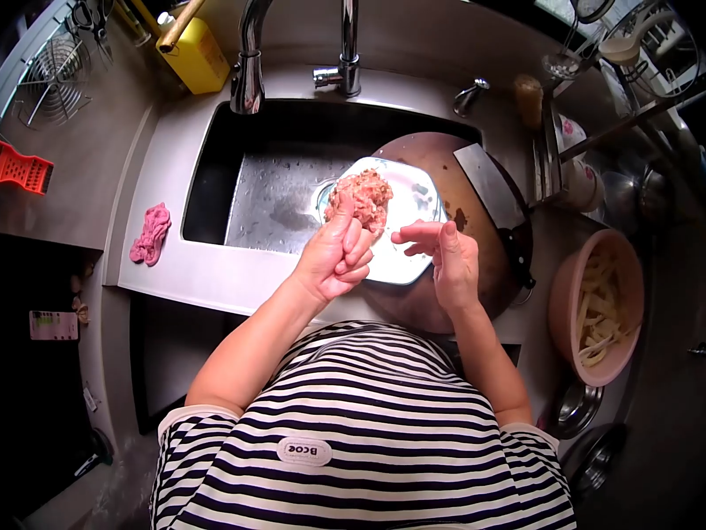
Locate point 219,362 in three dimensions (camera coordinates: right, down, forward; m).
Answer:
(-0.160, 0.115, 0.281)

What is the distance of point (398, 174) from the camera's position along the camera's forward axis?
436 millimetres

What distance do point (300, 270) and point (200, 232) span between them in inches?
21.27

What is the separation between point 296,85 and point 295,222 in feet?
1.174

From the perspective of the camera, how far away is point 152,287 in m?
0.477

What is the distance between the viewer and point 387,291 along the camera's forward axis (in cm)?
43.8

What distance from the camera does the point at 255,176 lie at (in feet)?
2.326

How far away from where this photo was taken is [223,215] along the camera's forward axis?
0.688 m

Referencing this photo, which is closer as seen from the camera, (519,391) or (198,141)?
(519,391)

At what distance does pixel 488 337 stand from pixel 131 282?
0.698m

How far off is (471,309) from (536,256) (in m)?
0.360

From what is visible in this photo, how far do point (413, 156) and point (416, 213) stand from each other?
0.112m

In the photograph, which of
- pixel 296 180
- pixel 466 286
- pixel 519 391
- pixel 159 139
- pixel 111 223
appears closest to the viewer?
pixel 466 286

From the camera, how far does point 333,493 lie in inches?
5.19

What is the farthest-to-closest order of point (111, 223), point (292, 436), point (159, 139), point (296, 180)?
point (296, 180)
point (159, 139)
point (111, 223)
point (292, 436)

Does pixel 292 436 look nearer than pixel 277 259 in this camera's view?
Yes

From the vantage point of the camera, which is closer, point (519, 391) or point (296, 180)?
point (519, 391)

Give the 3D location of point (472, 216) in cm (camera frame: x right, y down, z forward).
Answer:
(21.7, -8.9, 45.6)

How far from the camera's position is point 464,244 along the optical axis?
0.873ft

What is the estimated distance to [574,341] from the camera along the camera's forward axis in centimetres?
36.4

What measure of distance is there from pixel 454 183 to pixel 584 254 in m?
0.289

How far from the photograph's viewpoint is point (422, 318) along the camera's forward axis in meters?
0.439

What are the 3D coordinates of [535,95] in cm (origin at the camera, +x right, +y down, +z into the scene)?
(36.0, -33.7, 36.6)
